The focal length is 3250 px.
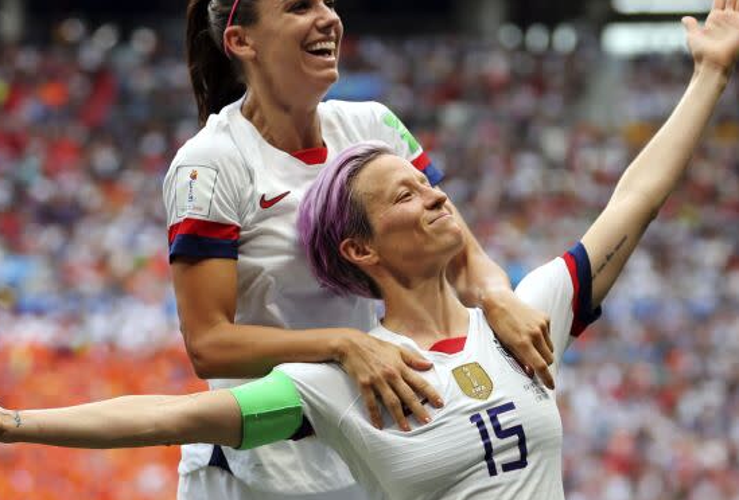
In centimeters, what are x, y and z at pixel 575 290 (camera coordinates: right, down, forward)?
(50, 10, 796)

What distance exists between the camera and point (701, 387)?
4043 centimetres

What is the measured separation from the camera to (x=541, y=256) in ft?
149

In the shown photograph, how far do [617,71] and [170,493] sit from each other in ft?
67.2

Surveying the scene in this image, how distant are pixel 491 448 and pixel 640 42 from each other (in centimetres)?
5526

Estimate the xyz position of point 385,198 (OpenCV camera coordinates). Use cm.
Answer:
(4, -12, 759)

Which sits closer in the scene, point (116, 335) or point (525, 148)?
point (116, 335)

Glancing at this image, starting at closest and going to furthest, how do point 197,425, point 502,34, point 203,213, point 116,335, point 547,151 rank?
point 197,425 < point 203,213 < point 116,335 < point 547,151 < point 502,34

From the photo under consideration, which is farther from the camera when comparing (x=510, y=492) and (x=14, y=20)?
(x=14, y=20)

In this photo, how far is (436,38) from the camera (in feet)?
200

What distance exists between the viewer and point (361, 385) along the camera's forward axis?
7.33 metres

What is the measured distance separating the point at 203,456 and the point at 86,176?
136ft

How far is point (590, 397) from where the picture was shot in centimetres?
4024

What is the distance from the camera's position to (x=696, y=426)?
1548 inches

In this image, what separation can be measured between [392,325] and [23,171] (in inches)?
1694

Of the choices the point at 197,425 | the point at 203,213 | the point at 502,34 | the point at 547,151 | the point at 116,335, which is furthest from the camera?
the point at 502,34

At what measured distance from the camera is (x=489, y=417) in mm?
7309

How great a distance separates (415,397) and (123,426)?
70cm

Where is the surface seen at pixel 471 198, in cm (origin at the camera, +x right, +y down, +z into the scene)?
(153, -78, 4873)

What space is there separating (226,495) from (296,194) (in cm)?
96

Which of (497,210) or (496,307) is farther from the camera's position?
(497,210)

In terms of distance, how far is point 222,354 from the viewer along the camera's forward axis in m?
8.58

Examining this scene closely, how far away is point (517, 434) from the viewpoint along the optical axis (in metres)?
7.32
